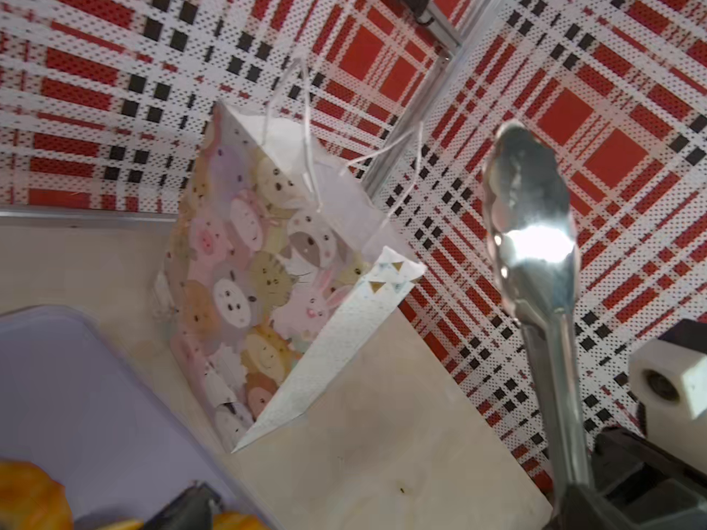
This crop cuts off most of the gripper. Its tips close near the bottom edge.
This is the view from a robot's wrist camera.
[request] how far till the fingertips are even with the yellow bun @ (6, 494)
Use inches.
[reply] 4.7in.
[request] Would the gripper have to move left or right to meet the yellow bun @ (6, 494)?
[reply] Left.
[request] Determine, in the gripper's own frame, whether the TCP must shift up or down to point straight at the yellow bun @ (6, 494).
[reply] Down.
